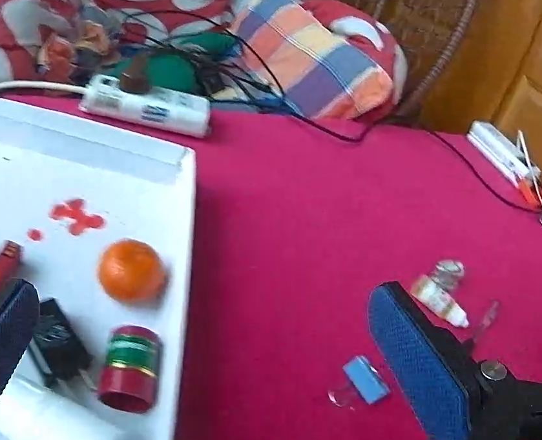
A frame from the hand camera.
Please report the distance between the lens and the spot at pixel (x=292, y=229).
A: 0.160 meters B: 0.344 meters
B
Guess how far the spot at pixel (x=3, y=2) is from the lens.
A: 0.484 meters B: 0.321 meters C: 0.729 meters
B
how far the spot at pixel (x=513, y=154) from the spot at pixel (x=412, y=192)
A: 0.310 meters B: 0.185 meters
A
